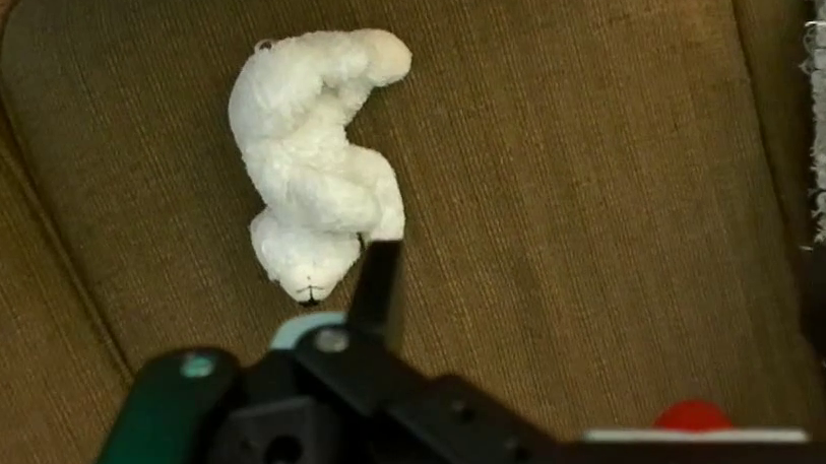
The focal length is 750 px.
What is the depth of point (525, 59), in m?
0.55
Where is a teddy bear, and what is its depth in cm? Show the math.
Location: (298, 164)
Edges: (243, 162), (393, 169)
Size in the image = sqrt((393 - 243)**2 + (169 - 162)**2) = 150 px
Actual size ~ 10.5 cm
Distance from the camera = focal length * actual size / size in the image = 750 * 10.5 / 150 = 52.5 cm
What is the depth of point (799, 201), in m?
0.61
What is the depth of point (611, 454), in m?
0.09
